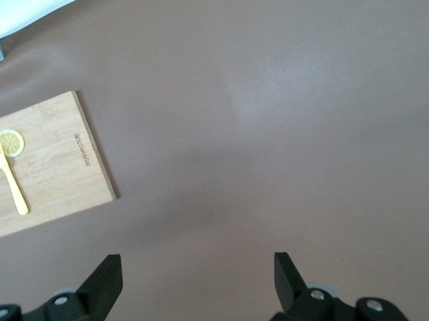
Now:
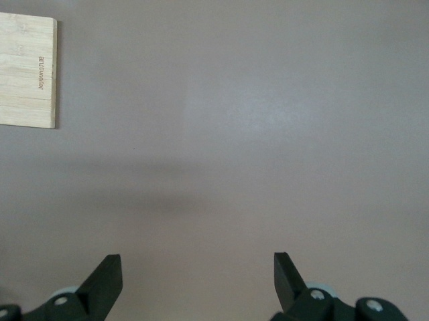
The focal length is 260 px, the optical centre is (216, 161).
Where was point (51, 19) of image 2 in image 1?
[70, 93]
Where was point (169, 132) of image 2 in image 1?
[232, 153]
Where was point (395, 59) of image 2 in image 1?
out of view
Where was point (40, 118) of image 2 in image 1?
[100, 194]
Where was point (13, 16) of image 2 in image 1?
[36, 107]
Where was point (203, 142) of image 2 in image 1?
[273, 148]
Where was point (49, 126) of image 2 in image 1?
[111, 198]
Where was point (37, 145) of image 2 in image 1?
[108, 221]
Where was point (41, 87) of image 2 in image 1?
[88, 164]
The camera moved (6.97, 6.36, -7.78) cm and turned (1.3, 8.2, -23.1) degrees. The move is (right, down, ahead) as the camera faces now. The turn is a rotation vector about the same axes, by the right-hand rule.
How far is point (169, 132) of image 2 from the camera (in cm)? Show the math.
Match in image 1: (232, 153)
Lens distortion: small
Corrected for the turn = (232, 153) rotated by (-1.3, -8.2, 23.1) degrees = (196, 158)
Parallax in x = 196 − 169 = 27 px
Pixels from centre = 196 − 216 = -20 px
Depth = (focal length × move right − pixels from centre × move ahead) ÷ parallax = (260 × 6.97 − (-20) × (-7.78)) ÷ 27 = (1812.2 − 155.6) ÷ 27 = 1656.6 ÷ 27 = 61.4 cm
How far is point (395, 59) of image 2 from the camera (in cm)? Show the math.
Match in image 1: out of view, so can't triangulate
Depth by eye ≈ 59.0 cm
